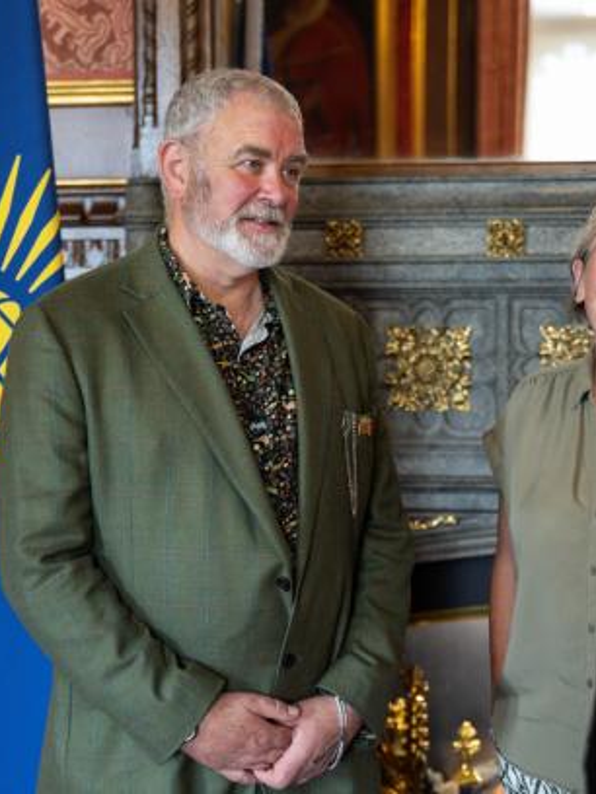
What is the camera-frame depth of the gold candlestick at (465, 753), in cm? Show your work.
Edge pixels: (466, 720), (467, 785)
Real span parallel to the image plane ≈ 15.2 cm
Span in pixels = √((467 − 466)² + (785 − 720)²) = 65 px
Focal length ≈ 1240 px
Depth = focal length × real span ÷ span in pixels = 1240 × 15.2 ÷ 65 = 290.0 cm
